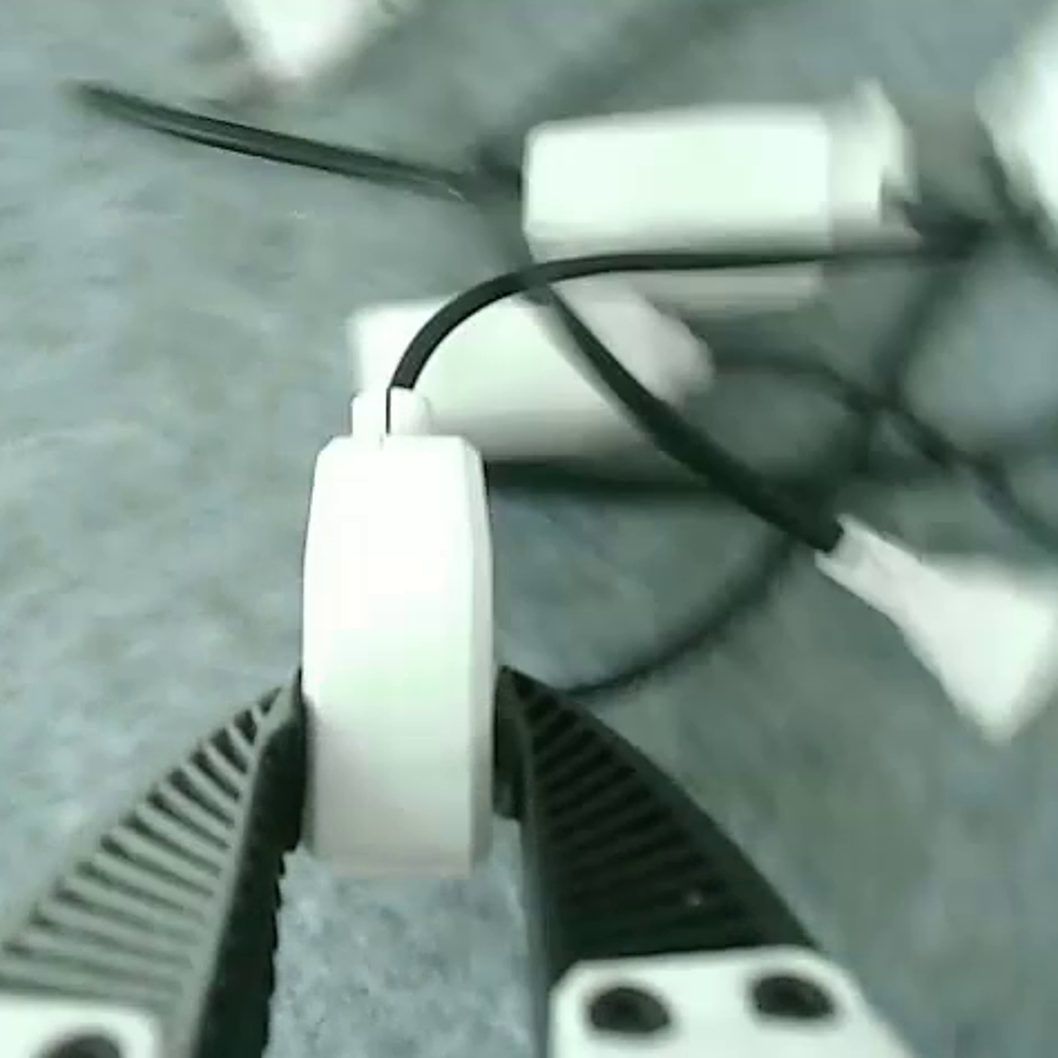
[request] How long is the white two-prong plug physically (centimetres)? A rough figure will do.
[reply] 6
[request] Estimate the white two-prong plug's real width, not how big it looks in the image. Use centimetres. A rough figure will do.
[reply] 2
